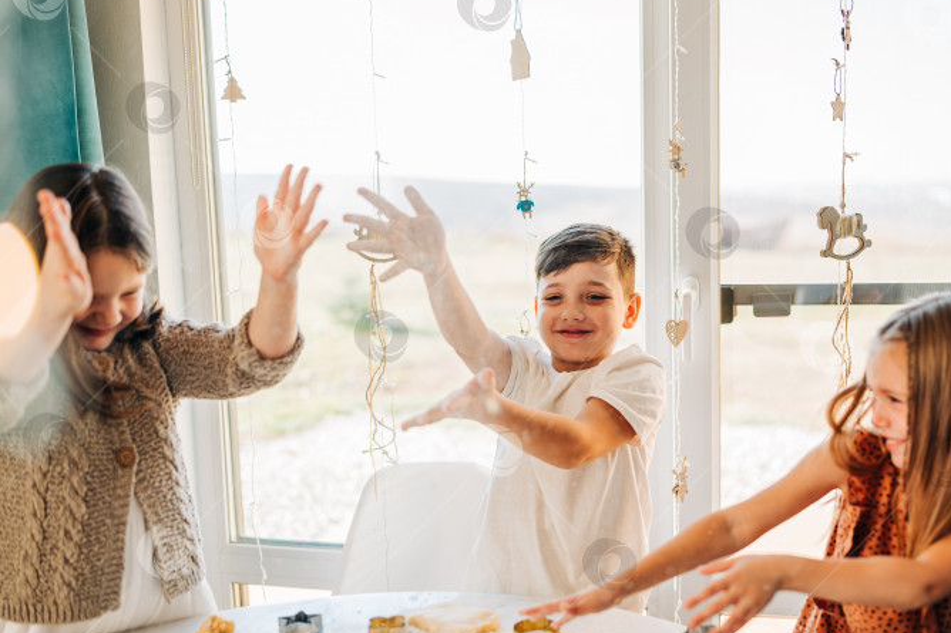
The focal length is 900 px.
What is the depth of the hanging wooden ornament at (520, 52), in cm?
123.7
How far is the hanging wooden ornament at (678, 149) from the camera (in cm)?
135.9
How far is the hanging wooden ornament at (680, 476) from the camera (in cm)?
138.9
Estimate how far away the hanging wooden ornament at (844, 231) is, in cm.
128.0
